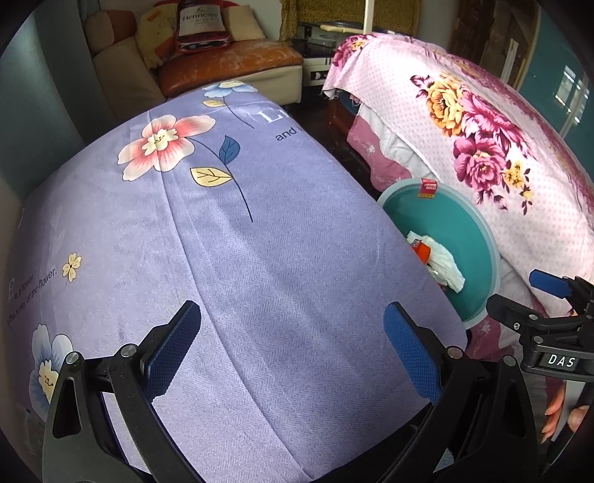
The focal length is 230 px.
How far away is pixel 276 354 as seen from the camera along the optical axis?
153mm

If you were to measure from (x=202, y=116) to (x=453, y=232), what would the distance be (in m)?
0.480

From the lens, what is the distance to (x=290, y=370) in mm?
147

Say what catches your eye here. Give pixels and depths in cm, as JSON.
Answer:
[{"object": "lavender bedspread", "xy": [260, 260], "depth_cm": 18.9}]

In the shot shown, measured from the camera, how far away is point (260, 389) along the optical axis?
13.9 centimetres

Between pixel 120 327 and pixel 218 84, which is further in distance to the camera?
pixel 218 84

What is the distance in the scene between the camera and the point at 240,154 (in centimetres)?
25.7

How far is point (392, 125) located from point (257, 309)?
540mm

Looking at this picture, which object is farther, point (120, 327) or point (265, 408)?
point (120, 327)

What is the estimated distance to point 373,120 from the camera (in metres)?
0.552

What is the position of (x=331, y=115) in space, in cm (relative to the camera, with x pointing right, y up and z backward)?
(16.4, 51.2, -81.6)

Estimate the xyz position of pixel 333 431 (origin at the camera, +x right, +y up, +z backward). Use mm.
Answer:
(31, -138, -121)

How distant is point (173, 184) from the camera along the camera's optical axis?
0.767 feet

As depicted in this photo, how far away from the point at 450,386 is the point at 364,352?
0.369 feet

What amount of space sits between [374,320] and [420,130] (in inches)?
18.33

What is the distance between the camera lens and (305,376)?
0.474 ft

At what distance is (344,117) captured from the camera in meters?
0.744

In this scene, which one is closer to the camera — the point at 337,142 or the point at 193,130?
the point at 193,130
